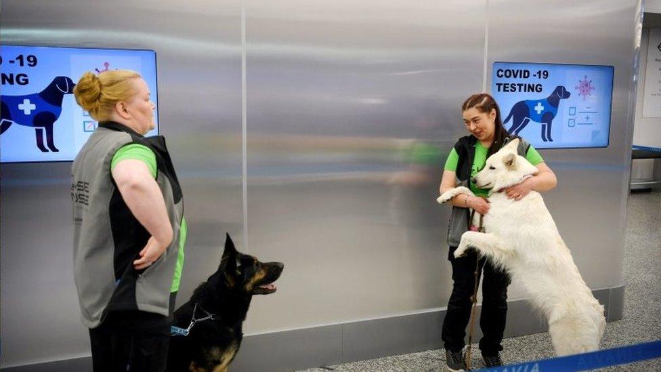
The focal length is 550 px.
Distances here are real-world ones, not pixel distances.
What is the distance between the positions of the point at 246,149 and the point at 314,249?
74cm

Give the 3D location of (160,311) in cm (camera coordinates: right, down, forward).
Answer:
(-57, 42, 184)

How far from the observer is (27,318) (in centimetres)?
283

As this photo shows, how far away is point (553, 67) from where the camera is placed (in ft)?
12.5

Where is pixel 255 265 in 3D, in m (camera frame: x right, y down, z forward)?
(-0.35, 0.38, 2.56)

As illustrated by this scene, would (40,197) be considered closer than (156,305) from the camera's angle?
No

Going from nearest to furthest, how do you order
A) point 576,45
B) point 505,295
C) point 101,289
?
point 101,289
point 505,295
point 576,45

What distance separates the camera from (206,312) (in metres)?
2.44

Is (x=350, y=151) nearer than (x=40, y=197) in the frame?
No

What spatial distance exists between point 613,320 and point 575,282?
1861mm

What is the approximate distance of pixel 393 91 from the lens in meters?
3.37

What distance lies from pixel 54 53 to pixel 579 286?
2828mm

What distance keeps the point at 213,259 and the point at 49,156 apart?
1013 millimetres

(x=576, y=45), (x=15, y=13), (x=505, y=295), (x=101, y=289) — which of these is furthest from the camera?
(x=576, y=45)

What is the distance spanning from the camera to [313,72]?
10.4ft

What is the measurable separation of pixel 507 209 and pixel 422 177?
2.61ft

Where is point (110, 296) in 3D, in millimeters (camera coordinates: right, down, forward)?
(-735, 368, 1819)

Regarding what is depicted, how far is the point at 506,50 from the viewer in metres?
3.62

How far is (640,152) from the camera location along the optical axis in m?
5.49

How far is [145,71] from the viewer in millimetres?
2850

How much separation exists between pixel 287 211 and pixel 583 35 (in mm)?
2421

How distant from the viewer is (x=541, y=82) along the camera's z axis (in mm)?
3793

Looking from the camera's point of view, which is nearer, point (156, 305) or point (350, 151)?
point (156, 305)
